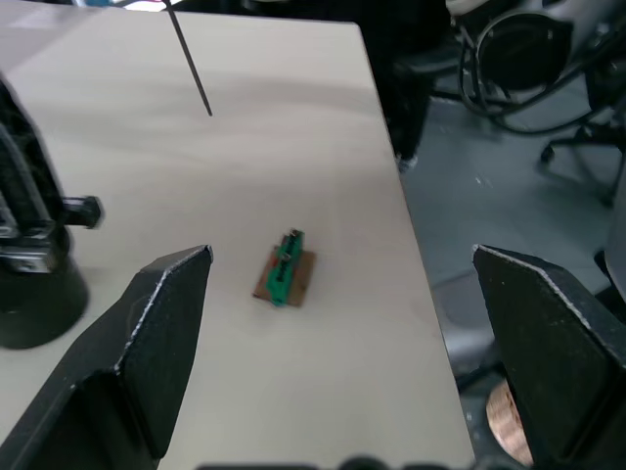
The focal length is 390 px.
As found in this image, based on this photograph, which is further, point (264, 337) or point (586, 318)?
point (264, 337)

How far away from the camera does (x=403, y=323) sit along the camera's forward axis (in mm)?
204

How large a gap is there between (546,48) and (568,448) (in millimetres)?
287

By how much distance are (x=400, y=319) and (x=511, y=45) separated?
0.227m

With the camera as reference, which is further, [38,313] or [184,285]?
[38,313]

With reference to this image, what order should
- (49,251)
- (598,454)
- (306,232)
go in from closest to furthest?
1. (598,454)
2. (49,251)
3. (306,232)

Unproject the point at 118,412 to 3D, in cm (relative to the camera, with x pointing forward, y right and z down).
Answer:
(6.1, -3.1, 2.9)

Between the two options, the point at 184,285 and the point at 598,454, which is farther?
the point at 184,285

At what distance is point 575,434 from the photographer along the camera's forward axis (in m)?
0.065

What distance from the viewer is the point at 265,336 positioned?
19.4 centimetres

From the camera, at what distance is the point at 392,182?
0.981ft

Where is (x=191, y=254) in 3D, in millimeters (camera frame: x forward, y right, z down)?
(90, -28, 5)

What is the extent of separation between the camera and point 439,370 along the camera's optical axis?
185mm

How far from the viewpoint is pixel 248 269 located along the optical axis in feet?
0.742

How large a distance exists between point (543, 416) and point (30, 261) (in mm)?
186

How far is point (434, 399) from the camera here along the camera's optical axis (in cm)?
17.4

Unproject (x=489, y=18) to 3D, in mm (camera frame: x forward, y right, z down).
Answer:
(290, 135, -163)

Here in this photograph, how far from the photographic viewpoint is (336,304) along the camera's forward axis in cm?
21.0

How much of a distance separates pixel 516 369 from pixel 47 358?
0.199 metres

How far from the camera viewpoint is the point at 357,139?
13.61 inches

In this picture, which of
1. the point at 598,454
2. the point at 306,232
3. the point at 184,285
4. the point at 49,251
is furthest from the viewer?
the point at 306,232

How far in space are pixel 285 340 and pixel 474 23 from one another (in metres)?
0.282
